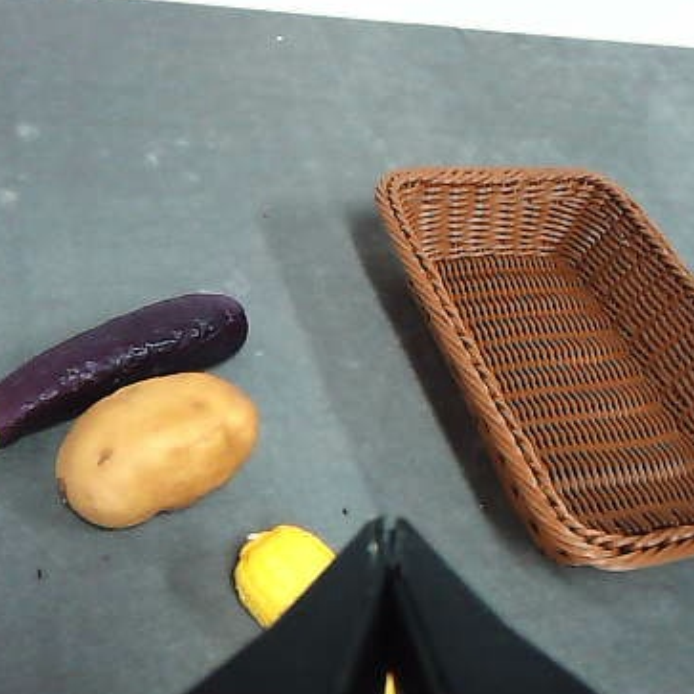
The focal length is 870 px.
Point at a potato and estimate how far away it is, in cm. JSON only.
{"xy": [163, 442], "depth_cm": 38.3}
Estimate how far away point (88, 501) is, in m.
0.379
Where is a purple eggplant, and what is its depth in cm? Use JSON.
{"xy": [192, 331], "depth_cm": 45.8}
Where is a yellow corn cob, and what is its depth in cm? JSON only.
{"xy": [281, 561], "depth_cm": 37.4}
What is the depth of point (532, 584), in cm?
45.0
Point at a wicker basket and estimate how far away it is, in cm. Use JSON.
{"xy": [647, 442], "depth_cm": 52.7}
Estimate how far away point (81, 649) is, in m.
0.367
